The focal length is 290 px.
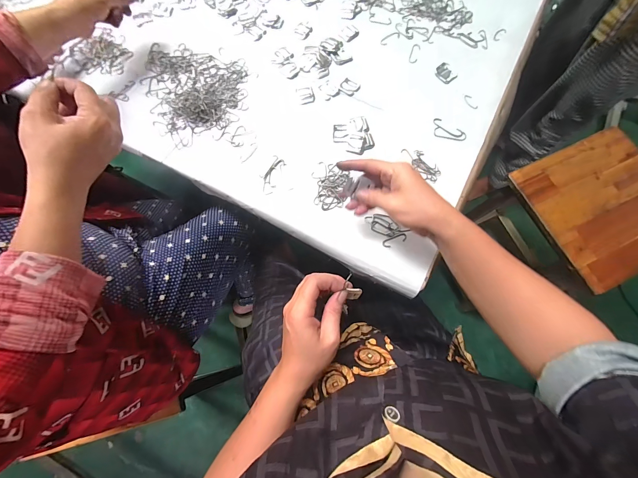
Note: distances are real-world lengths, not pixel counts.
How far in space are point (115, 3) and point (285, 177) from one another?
0.39 metres

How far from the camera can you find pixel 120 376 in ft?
1.25

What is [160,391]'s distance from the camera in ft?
1.60

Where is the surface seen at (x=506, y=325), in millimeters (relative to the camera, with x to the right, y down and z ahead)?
(200, 92, 307)

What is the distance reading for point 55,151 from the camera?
10.05 inches

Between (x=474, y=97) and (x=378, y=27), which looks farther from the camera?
(x=378, y=27)

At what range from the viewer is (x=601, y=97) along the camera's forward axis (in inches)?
27.85

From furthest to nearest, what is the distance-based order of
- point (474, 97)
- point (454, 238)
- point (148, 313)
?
point (474, 97) > point (148, 313) > point (454, 238)

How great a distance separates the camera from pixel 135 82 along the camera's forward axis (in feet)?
1.76

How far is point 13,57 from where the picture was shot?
1.300 ft

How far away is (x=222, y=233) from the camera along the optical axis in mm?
566

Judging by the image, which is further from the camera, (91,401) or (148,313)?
(148,313)

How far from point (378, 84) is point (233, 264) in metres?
0.44

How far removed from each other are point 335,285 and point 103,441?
1353 millimetres

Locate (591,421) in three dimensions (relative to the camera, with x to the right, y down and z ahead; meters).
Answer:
(0.199, 0.133, 0.210)

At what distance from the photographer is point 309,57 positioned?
20.84 inches

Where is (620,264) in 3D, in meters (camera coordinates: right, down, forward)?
(0.606, 0.052, 0.579)

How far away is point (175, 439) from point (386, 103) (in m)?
1.37

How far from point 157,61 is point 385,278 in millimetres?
579

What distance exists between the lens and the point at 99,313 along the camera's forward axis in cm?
36.3

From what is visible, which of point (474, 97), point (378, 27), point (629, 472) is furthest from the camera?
point (378, 27)

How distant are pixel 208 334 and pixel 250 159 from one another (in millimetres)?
907

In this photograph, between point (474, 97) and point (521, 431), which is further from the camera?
point (474, 97)
